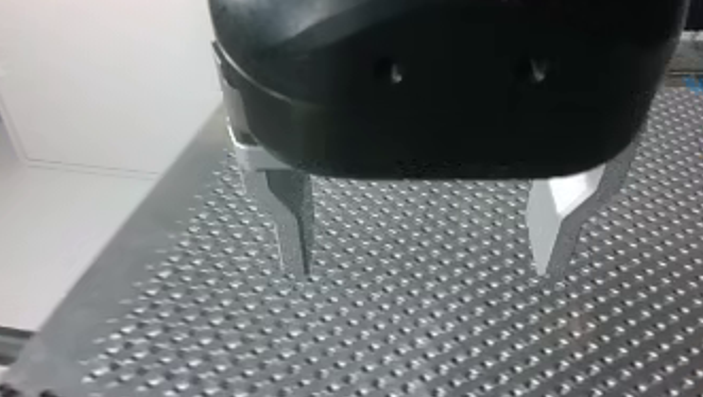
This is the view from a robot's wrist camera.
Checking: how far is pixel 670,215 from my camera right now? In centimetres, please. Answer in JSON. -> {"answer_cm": 56.4}
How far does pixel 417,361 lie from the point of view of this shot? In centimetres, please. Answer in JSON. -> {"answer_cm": 44.2}
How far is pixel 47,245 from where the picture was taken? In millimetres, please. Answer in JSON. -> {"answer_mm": 1648}
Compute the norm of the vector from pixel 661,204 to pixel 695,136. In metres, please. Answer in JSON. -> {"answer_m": 0.142}
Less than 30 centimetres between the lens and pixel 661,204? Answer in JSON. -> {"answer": false}
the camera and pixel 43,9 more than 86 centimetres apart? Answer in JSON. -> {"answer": true}
